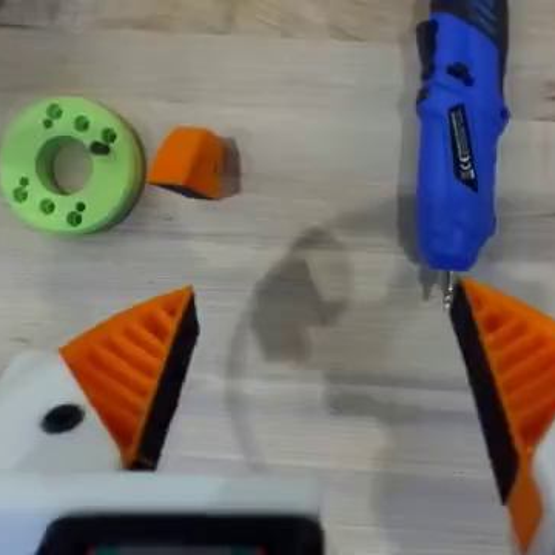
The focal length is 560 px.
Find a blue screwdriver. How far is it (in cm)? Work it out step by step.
Location: (464, 114)
Edge pixels: (420, 153), (497, 153)
Size in pixels = 497 - 420 = 77 px
True size: about 4.5 cm
Depth = focal length * true size / size in pixels = 560 * 4.5 / 77 = 32.7 cm
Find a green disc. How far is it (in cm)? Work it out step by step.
Location: (63, 121)
Edge pixels: (70, 97), (70, 233)
Size in pixels = 233 - 97 = 136 px
True size: about 8.6 cm
Depth = focal length * true size / size in pixels = 560 * 8.6 / 136 = 35.4 cm
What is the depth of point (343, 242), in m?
0.372
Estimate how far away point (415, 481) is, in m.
0.376
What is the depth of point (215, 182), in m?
0.349
